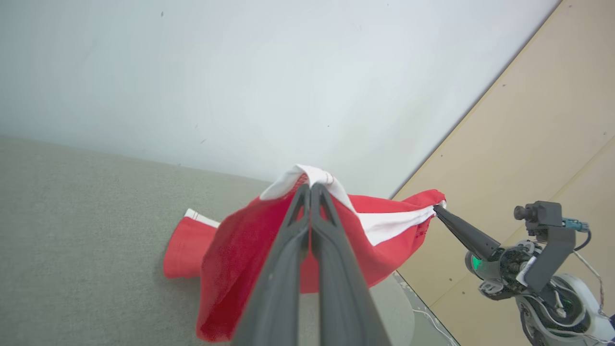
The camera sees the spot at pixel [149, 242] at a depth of 0.295 m.
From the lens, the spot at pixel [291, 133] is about 0.772 m away.
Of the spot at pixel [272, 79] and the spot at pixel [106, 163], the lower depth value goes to the spot at pixel [106, 163].
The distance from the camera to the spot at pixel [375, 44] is 0.742 m.
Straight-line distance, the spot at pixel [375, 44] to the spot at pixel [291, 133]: 0.395 m.
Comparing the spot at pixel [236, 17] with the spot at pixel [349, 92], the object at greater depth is the spot at pixel [349, 92].
